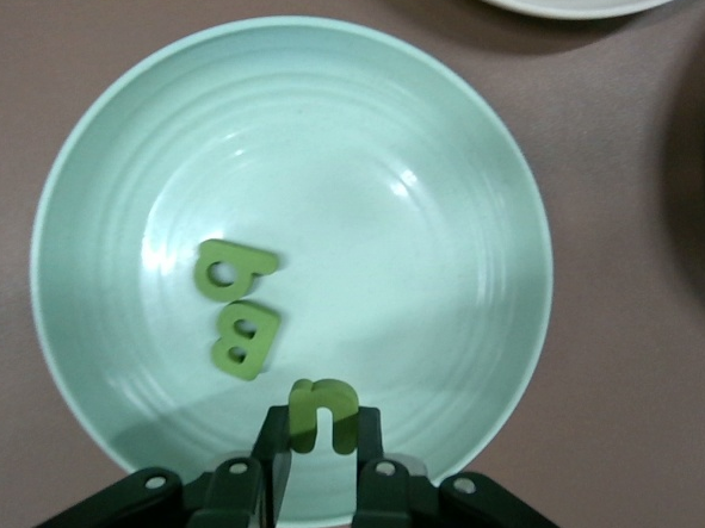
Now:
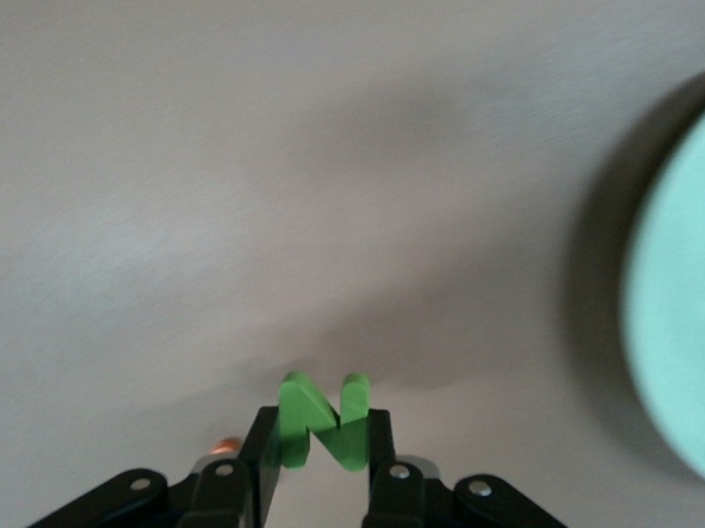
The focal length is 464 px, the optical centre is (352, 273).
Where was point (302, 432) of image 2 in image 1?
moved
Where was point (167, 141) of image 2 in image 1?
out of view
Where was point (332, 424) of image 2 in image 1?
moved
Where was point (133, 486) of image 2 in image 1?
on the gripper
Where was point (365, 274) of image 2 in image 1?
out of view
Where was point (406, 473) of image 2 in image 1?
on the gripper
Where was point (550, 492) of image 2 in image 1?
[45, 502]
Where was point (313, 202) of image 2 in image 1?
out of view
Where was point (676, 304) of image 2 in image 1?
[119, 311]
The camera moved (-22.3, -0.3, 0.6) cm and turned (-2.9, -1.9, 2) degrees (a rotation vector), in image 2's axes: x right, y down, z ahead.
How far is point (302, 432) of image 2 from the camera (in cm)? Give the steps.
In image 1: it moved, so can't triangulate
Depth by eye ~ 15.0 cm
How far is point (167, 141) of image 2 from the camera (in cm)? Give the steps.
In image 1: out of view, so can't triangulate
Depth by eye ~ 18.1 cm
